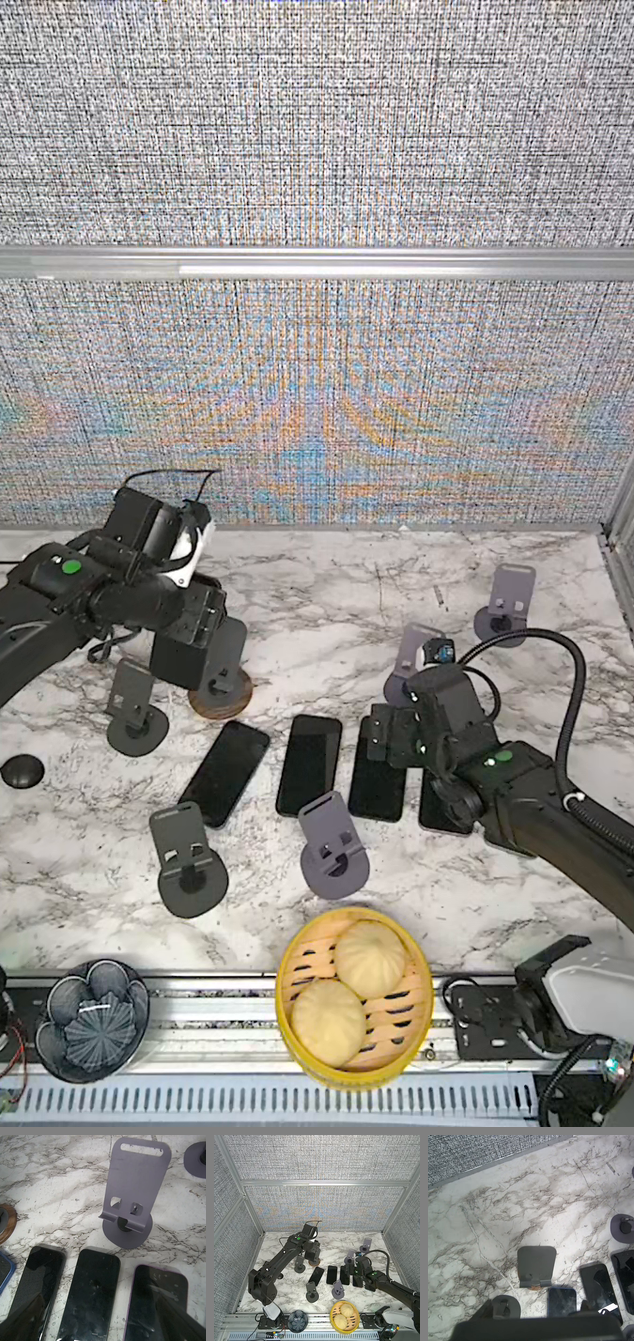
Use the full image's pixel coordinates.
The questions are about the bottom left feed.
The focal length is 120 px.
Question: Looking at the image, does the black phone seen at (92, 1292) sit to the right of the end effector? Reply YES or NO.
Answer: NO.

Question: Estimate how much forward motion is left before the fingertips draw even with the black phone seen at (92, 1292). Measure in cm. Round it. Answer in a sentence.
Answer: In the pointing direction, the distance still to close between the jaws and the black phone seen at (92, 1292) is 6 cm.

